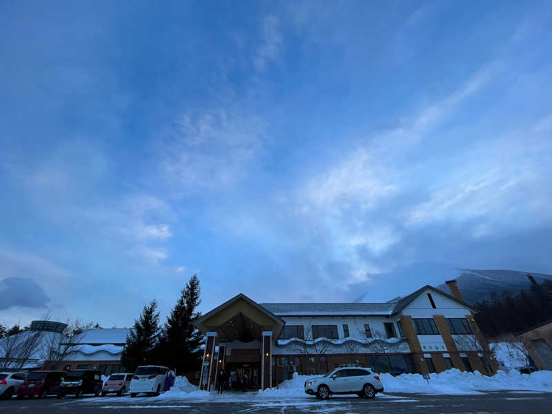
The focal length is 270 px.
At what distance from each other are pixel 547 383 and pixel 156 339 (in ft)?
115

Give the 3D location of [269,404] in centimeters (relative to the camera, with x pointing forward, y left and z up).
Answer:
(1273, 31, -944)

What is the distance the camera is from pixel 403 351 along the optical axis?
30281 millimetres

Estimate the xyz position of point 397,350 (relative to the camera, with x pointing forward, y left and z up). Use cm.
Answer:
(3025, -1381, -1632)

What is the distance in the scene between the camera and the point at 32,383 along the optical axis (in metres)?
18.1

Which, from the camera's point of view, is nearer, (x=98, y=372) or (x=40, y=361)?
(x=98, y=372)

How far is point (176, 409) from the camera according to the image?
11266mm

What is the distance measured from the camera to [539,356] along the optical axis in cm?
3183

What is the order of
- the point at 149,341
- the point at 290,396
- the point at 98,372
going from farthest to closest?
the point at 149,341, the point at 98,372, the point at 290,396

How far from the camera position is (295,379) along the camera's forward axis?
2322cm

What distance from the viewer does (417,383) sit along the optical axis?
22.8m

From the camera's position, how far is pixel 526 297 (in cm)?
7519

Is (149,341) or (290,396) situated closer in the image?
(290,396)

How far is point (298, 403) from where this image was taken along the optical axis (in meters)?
12.8

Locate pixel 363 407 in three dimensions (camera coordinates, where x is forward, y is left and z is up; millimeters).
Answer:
(11047, -3644, -8302)

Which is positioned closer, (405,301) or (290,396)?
(290,396)

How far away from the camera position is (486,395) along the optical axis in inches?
599

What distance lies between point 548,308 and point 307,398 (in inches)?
3466

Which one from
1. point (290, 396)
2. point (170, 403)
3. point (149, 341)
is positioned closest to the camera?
point (170, 403)

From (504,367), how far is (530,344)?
9017mm

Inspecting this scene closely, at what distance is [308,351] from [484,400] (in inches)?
744

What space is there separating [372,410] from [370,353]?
22.5 meters

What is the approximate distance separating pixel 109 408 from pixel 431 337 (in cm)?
3242
